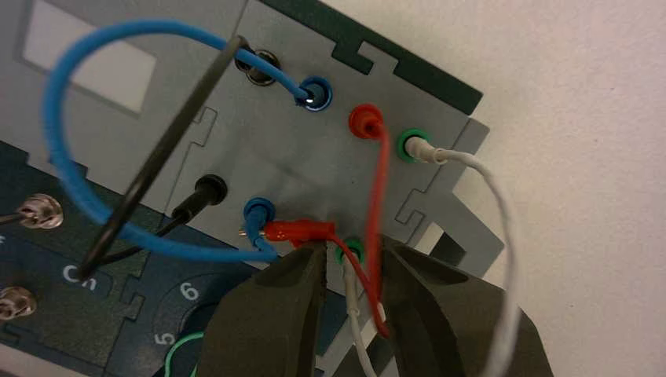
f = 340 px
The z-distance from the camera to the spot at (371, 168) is 14.3 centimetres.
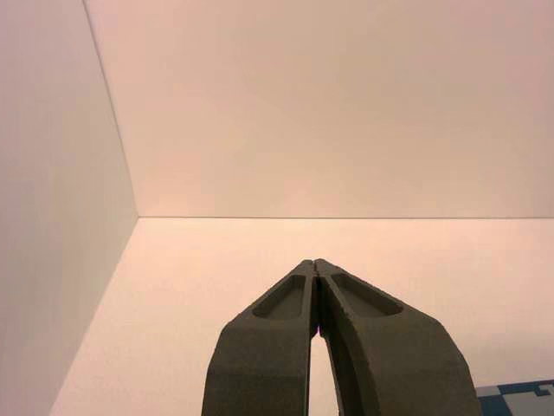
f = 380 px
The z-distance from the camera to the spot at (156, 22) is 54.0 centimetres.
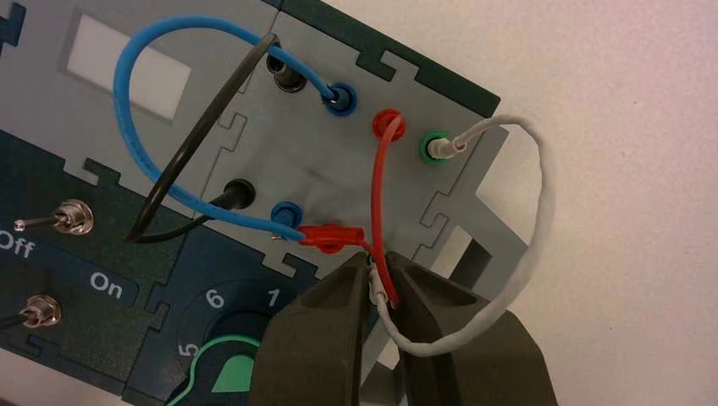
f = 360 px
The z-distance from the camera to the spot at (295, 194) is 16.1 centimetres.
